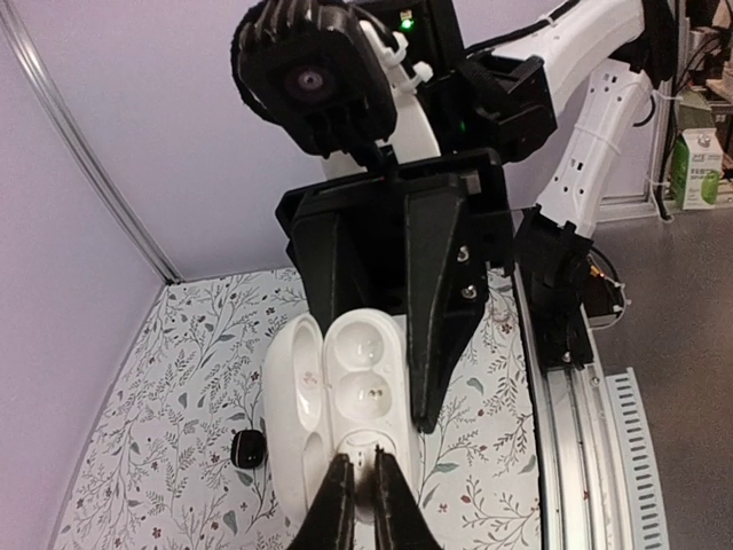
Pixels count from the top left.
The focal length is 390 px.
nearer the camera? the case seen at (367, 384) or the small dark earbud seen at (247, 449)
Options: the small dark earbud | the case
the case
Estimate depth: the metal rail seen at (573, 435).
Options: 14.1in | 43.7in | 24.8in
14.1in
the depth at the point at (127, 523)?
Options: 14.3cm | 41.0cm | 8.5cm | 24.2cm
41.0cm
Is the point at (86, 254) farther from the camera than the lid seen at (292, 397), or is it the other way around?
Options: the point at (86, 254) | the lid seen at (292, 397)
the point at (86, 254)
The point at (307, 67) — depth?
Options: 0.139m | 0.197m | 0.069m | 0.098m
0.098m
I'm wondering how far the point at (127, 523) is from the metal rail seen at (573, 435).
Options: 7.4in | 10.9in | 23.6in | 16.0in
23.6in
